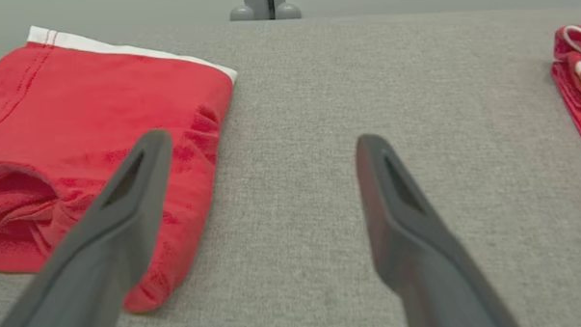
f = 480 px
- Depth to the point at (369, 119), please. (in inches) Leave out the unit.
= 11.6
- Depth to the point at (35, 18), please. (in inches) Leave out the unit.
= 29.8
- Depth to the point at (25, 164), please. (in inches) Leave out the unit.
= 7.8
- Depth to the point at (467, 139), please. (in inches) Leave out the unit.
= 10.9
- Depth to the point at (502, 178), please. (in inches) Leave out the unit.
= 9.9
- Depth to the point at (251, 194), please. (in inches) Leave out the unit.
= 10.0
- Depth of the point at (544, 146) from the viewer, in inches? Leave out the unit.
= 10.5
